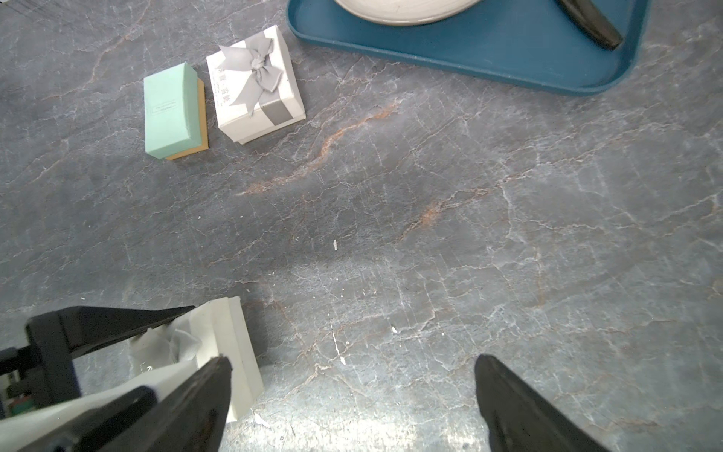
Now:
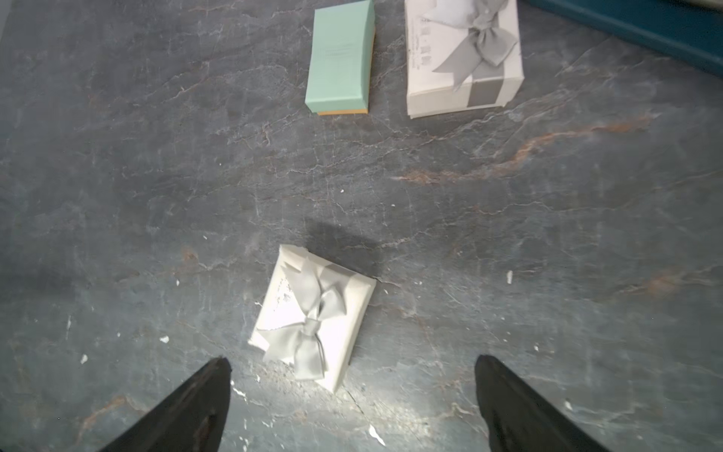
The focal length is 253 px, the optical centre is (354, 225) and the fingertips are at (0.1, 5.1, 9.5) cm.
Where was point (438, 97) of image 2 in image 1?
[243, 123]
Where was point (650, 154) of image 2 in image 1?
[403, 128]
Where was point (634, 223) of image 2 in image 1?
[404, 178]
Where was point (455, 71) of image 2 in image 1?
[246, 101]
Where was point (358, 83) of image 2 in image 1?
[184, 127]
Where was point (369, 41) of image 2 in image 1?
[193, 93]
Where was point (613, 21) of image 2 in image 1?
[355, 45]
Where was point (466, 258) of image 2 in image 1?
[303, 241]
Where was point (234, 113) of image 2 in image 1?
[96, 178]
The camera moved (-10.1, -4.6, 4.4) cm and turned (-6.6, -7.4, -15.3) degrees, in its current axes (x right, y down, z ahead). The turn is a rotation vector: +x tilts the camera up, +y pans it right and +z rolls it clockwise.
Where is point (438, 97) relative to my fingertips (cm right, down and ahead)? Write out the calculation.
Same point in image 1: (243, 123)
Lens distortion: small
With the camera's turn undone = (243, 123) rotated by (6.6, 7.4, 15.3) degrees = (309, 70)
Parallax in x = 309 − 438 = -129 px
Pixels from centre = 309 − 354 = -45 px
Depth = (focal length × move right − pixels from centre × move ahead) ÷ parallax = (253 × (-10.1) − (-45) × 4.4) ÷ (-129) = (-2555.3 − (-198)) ÷ (-129) = -2357.3 ÷ (-129) = 18.3 cm
Right of the camera ≈ 6.1 cm
Down from the camera ≈ -8.6 cm
Offset = (right, down, depth) − fingertips = (6.1, -8.6, 18.3) − (0.1, 5.1, 9.5) = (6.0, -13.7, 8.8) cm
Between the fingers? no
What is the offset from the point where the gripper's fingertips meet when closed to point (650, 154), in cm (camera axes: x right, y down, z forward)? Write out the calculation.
Same point in image 1: (403, 128)
Lens distortion: small
With the camera's turn undone = (403, 128) rotated by (6.6, 7.4, 15.3) degrees = (472, 111)
Parallax in x = 472 − 650 = -178 px
Pixels from centre = 472 − 354 = 118 px
Depth = (focal length × move right − pixels from centre × move ahead) ÷ parallax = (253 × (-10.1) − 118 × 4.4) ÷ (-178) = (-2555.3 − 519.2) ÷ (-178) = -3074.5 ÷ (-178) = 17.3 cm
Right of the camera ≈ 20.3 cm
Down from the camera ≈ -4.5 cm
Offset = (right, down, depth) − fingertips = (20.3, -4.5, 17.3) − (0.1, 5.1, 9.5) = (20.2, -9.6, 7.8) cm
Between the fingers? no
